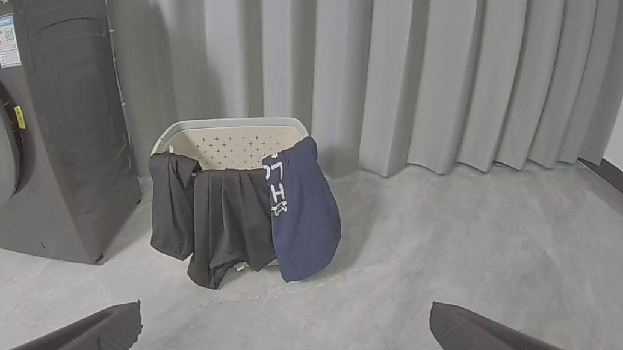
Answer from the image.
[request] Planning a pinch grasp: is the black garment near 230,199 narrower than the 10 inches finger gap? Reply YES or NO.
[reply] YES
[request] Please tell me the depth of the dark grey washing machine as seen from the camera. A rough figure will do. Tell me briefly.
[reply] That's 21 inches.
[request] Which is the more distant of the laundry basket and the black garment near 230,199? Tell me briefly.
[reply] the laundry basket
